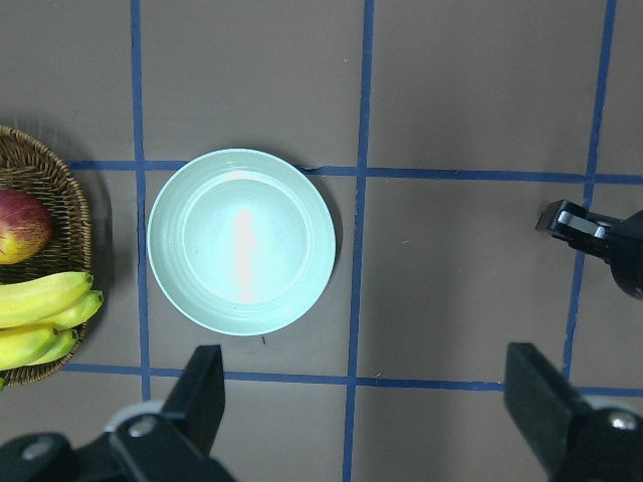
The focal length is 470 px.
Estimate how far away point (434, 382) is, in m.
0.536
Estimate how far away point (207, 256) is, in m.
0.514
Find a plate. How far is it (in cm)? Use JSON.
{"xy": [242, 233], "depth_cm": 50.9}
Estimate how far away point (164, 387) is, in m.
0.548
